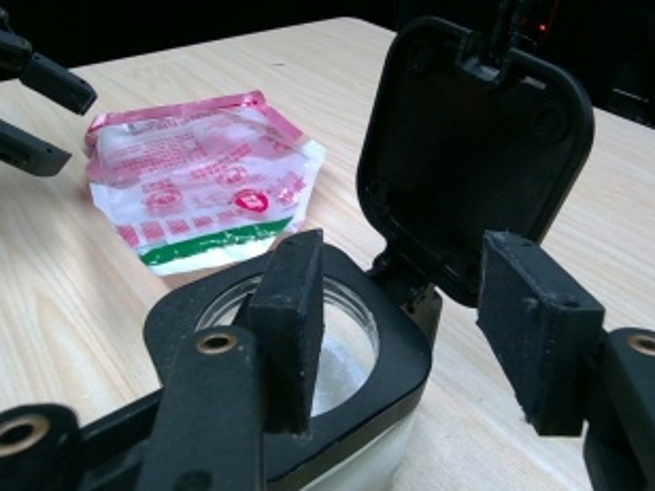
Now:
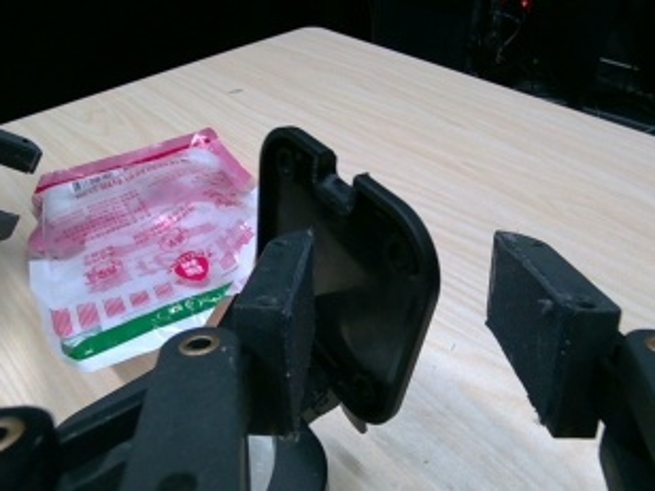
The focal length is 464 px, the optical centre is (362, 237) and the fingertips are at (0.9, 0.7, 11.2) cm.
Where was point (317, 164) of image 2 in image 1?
[464, 46]
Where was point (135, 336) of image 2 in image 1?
[200, 252]
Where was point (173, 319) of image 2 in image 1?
[235, 243]
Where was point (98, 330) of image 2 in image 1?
[164, 244]
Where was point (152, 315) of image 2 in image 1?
[215, 236]
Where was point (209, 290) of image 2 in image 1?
[270, 221]
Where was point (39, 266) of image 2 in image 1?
[99, 189]
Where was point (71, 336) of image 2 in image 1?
[138, 247]
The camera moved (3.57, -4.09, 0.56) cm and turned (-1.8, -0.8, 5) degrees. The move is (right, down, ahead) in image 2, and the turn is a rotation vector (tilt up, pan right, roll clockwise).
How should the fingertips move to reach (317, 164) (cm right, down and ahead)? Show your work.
Match in image 1: (464, 46)
Lens distortion: small
Corrected for the turn = (464, 46) rotated by (1.8, 0.8, -5) degrees = (454, 20)
Parallax in y = 20 - 164 = -144 px
Pixels from centre = 20 - 237 = -217 px
Depth = (focal length · move down - pixels from centre · move ahead) / parallax = (464 · (-4.09) - (-217) · 0.56) / (-144) = (-1897.76 - (-121.52)) / (-144) = -1776.24 / (-144) = 12.3 cm
Right of the camera = (x - centre x) · depth / focal length = (317 - 362) · 12.3 / 464 = -1.2 cm
Down from the camera = (y - centre y) · depth / focal length = (164 - 237) · 12.3 / 464 = -1.9 cm
Offset = (right, down, depth) - fingertips = (-1.2, -1.9, 12.3) - (0.9, 0.7, 11.2) = (-2.1, -2.6, 1.1) cm
Would closing now pinch that exact spot? no
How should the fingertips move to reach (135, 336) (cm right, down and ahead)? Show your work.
Match in image 1: (200, 252)
Lens distortion: small
Corrected for the turn = (200, 252) rotated by (1.8, 0.8, -5) degrees = (209, 251)
Parallax in y = 251 - 336 = -85 px
Pixels from centre = 251 - 237 = 14 px
Depth = (focal length · move down - pixels from centre · move ahead) / parallax = (464 · (-4.09) - 14 · 0.56) / (-85) = (-1897.76 - 7.84) / (-85) = -1905.6 / (-85) = 22.4 cm
Right of the camera = (x - centre x) · depth / focal length = (135 - 362) · 22.4 / 464 = -11.0 cm
Down from the camera = (y - centre y) · depth / focal length = (336 - 237) · 22.4 / 464 = 4.8 cm
Offset = (right, down, depth) - fingertips = (-11.0, 4.8, 22.4) - (0.9, 0.7, 11.2) = (-11.9, 4.1, 11.2) cm
Would closing now pinch that exact spot? no
